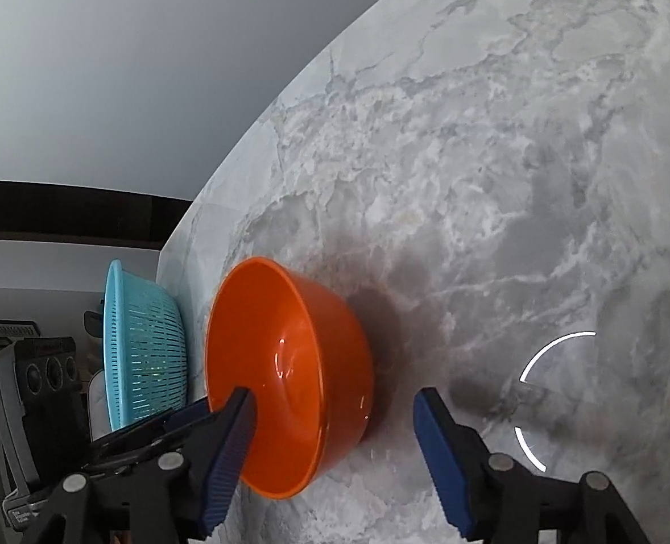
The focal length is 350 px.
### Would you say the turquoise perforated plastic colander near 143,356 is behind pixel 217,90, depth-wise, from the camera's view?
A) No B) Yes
A

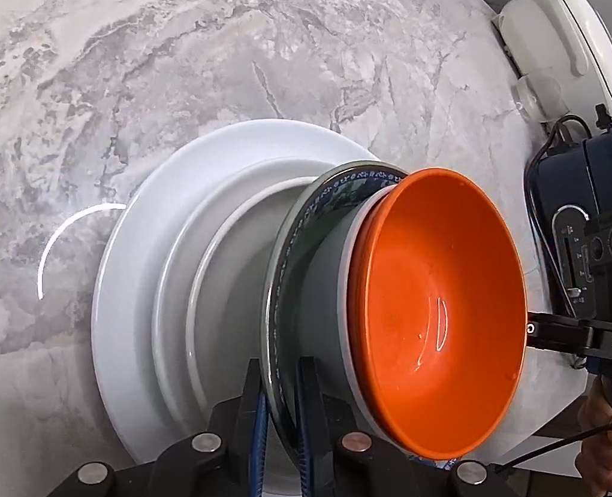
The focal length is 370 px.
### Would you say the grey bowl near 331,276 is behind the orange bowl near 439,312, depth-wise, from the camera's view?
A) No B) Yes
A

